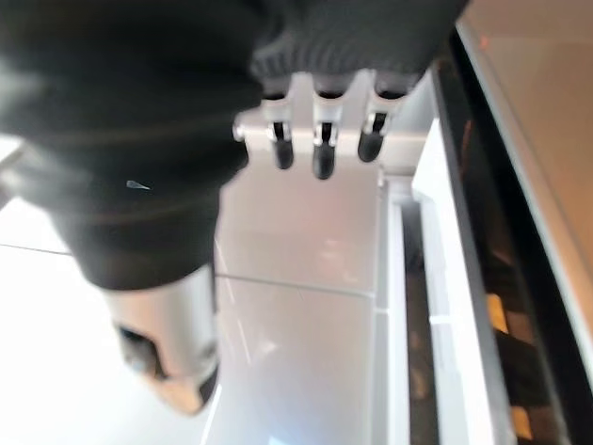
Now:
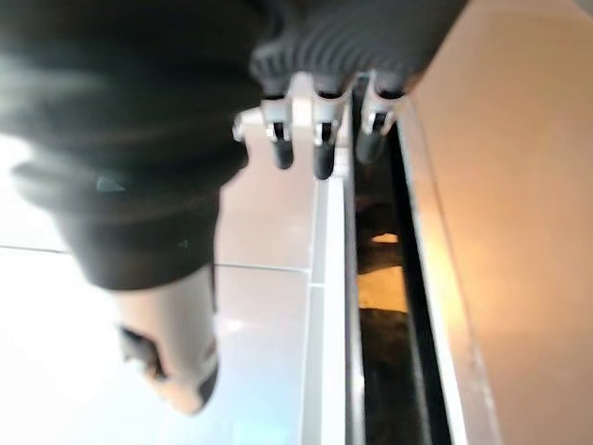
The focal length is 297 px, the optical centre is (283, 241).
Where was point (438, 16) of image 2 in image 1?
on the gripper
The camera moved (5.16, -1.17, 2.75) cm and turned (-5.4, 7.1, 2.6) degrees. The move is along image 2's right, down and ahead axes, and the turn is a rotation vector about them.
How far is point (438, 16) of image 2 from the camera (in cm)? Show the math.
In image 1: it moves with the camera, so can't triangulate
Depth by eye ≈ 6.7 cm
